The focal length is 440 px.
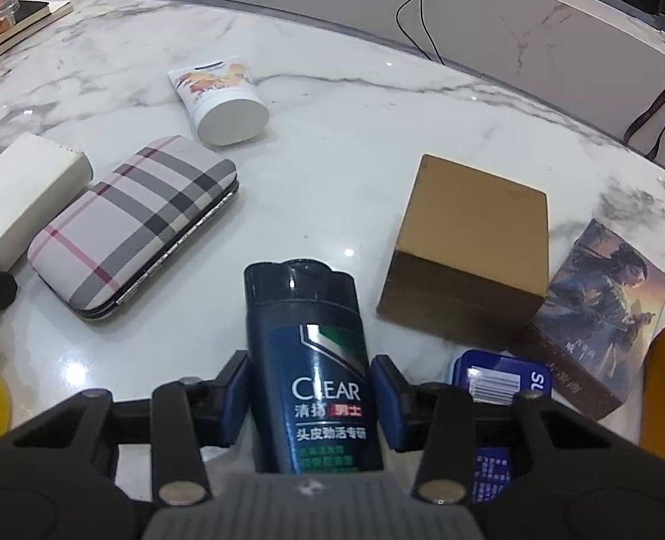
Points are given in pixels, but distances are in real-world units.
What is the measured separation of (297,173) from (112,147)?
0.391ft

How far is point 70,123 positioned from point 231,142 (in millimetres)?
129

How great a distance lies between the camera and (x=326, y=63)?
0.313m

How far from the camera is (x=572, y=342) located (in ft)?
0.509

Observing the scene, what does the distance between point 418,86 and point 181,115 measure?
168 millimetres

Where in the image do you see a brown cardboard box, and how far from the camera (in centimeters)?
(469, 241), 15.3 centimeters

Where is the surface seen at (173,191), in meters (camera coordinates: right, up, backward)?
(-0.072, 0.035, -0.189)

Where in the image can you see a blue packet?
[499, 382]

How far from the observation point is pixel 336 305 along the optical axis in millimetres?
136

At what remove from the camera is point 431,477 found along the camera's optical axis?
0.207 ft

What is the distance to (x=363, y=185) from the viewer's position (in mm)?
232

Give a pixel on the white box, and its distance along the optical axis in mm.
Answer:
(7, 205), 170 mm

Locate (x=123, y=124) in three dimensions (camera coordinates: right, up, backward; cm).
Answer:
(-13.7, 9.5, -25.8)

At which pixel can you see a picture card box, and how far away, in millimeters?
(599, 306), 166 millimeters

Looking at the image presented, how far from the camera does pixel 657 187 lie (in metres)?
0.258

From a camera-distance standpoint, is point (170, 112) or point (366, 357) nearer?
point (366, 357)

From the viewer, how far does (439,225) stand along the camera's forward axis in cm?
15.6

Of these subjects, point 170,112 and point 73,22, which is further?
point 73,22

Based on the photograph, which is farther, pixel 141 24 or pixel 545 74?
pixel 545 74

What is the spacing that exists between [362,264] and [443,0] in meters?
1.136

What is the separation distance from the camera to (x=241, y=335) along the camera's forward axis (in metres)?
0.176

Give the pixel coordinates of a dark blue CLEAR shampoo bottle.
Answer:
[306,341]
